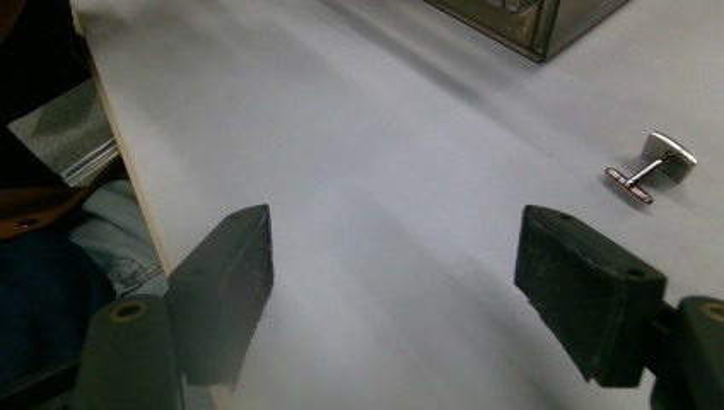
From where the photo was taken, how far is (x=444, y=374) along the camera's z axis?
4.62 inches

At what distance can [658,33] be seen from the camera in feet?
0.527

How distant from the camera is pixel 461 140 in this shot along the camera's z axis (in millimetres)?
158

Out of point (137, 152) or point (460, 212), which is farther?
point (137, 152)

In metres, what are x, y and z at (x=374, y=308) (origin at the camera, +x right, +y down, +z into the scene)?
(0.005, 0.037, 0.132)

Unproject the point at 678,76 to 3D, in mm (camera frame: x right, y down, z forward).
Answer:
(128, -52, 148)

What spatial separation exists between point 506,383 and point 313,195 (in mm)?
100

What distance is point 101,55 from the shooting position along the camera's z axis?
26.4 centimetres

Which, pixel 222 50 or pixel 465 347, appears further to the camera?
pixel 222 50

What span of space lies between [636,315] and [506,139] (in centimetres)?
10.1

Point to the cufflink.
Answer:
[653, 168]

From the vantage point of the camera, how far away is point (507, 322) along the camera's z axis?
12.1 cm

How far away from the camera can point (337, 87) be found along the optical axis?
190 mm

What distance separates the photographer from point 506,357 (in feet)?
0.380

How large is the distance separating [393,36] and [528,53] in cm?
7.0

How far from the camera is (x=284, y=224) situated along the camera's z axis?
6.24 inches

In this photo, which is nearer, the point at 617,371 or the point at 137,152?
the point at 617,371
